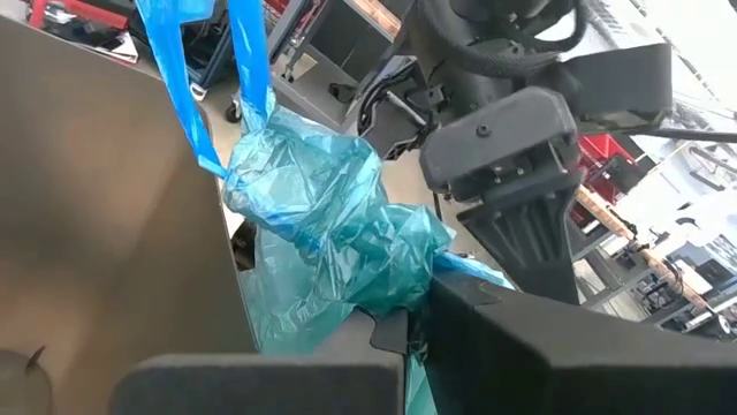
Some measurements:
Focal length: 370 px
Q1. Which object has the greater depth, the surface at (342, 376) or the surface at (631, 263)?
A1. In this photo, of the surface at (342, 376) and the surface at (631, 263), the more distant one is the surface at (631, 263).

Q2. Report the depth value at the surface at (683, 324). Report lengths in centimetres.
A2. From the lens, the surface at (683, 324) is about 309 centimeters away.

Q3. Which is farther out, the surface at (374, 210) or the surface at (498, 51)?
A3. As for the surface at (374, 210) and the surface at (498, 51), the farther away is the surface at (498, 51).

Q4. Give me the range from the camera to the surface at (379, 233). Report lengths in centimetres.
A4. From where the picture was taken, the surface at (379, 233) is about 9 centimeters away.

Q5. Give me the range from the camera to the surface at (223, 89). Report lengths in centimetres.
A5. Measured from the camera, the surface at (223, 89) is 229 centimeters away.

